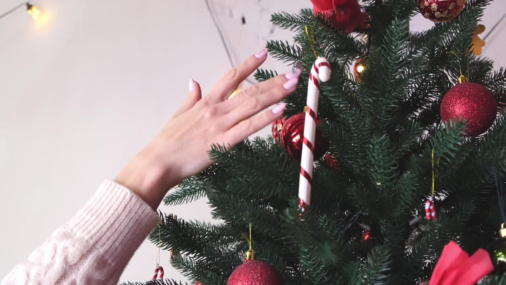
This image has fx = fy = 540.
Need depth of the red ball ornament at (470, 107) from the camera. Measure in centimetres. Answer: 56.3
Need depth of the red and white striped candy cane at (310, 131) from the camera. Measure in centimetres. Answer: 52.5
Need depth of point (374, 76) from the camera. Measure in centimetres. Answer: 56.0
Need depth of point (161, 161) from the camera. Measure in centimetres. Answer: 58.8
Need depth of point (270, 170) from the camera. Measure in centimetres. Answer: 55.5
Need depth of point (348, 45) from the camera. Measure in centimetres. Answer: 66.8
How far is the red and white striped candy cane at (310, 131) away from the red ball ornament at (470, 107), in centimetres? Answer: 17.8
